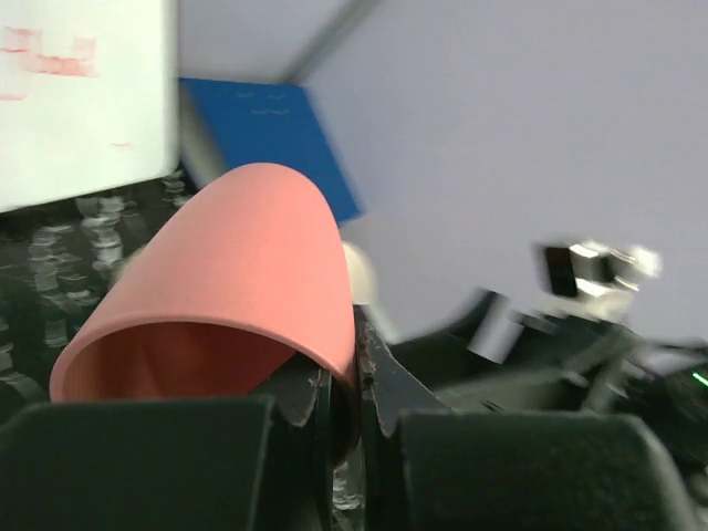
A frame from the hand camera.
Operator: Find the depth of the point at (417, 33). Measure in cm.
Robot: Somewhere near 72.1 cm.
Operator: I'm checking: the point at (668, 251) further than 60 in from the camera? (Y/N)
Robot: N
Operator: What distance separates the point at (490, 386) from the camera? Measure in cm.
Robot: About 22.7 cm.
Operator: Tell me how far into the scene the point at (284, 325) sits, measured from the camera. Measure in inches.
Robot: I'd say 3.6 in.
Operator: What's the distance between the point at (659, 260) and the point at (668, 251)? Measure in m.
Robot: Estimated: 0.018 m.
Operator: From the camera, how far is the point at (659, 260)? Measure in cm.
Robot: Close to 65.7 cm.
